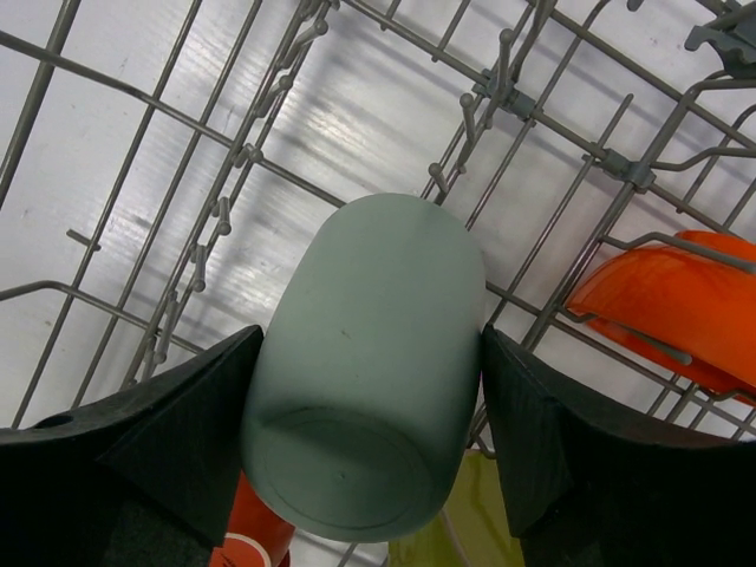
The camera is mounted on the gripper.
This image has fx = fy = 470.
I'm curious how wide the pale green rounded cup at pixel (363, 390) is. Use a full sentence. The pale green rounded cup at pixel (363, 390) has a width of 5.7 centimetres.
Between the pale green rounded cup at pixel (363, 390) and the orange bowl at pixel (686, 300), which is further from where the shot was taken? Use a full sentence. From the camera's viewpoint, the farther of the orange bowl at pixel (686, 300) and the pale green rounded cup at pixel (363, 390) is the orange bowl.
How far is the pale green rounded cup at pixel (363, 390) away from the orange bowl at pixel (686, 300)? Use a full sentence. The distance separating the pale green rounded cup at pixel (363, 390) and the orange bowl at pixel (686, 300) is roughly 15.8 centimetres.
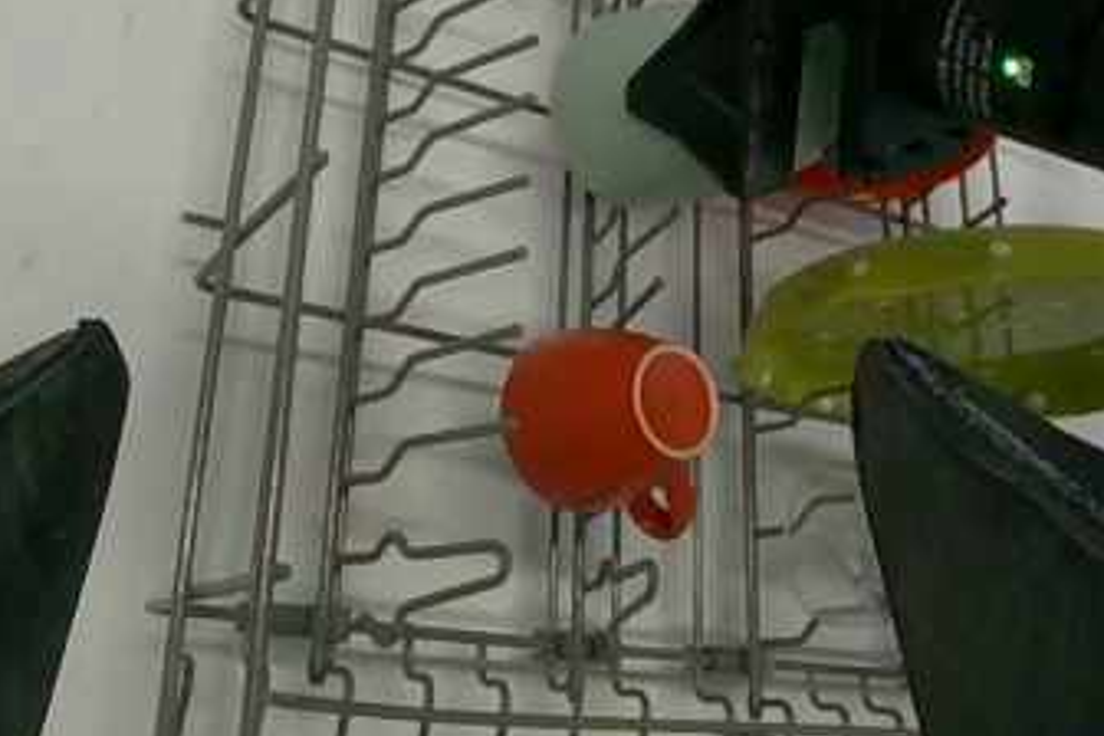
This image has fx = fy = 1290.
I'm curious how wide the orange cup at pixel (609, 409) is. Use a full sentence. The orange cup at pixel (609, 409) has a width of 7.0 centimetres.
